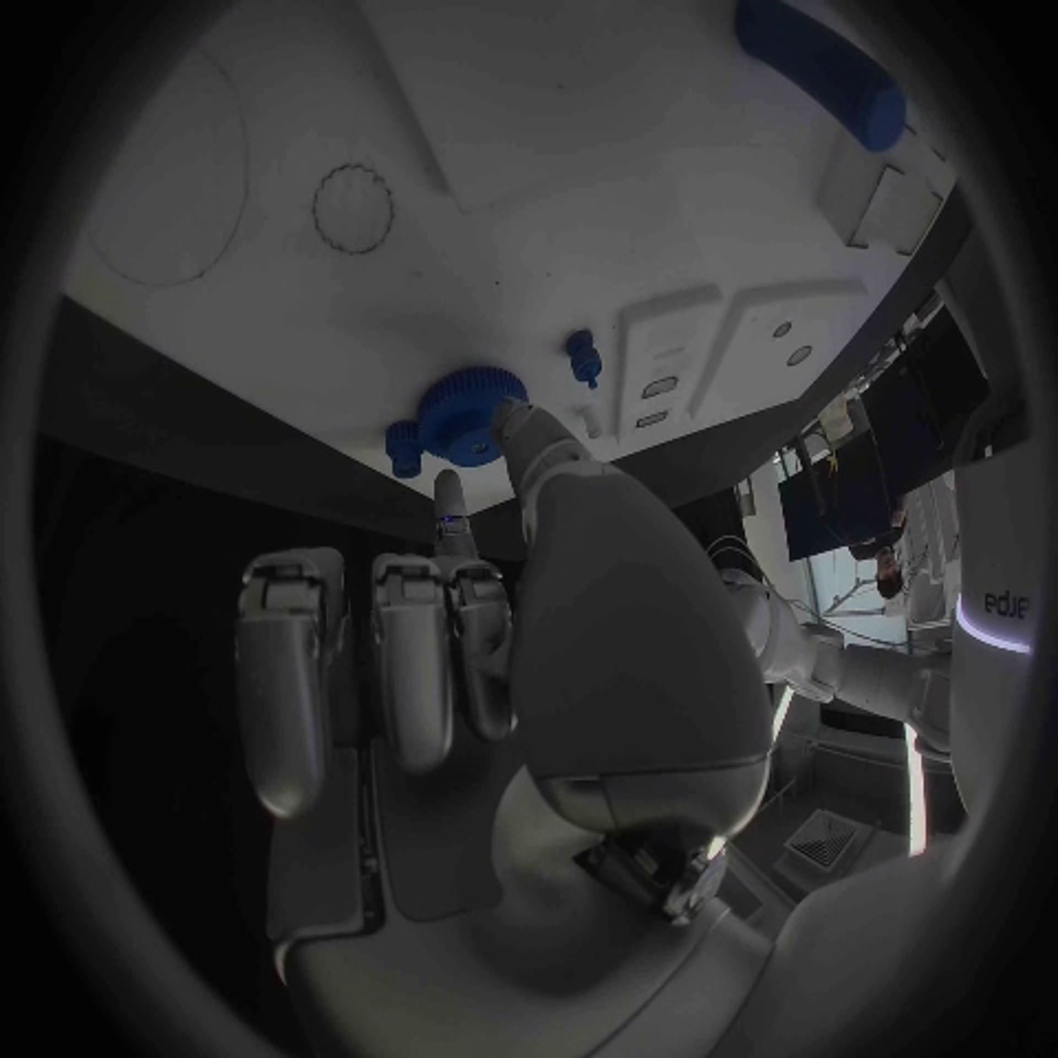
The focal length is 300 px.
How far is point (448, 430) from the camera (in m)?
0.14
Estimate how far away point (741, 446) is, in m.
0.34
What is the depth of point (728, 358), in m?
0.15
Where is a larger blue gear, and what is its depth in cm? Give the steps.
Position in the image: (452, 413)
Opposite edges: (445, 458), (488, 368)
Apparent size = sqrt((488 - 445)^2 + (458 - 368)^2) = 100 px
Physical size: about 4.6 cm
Distance = focal length * physical size / apparent size = 300 * 4.6 / 100 = 13.8 cm
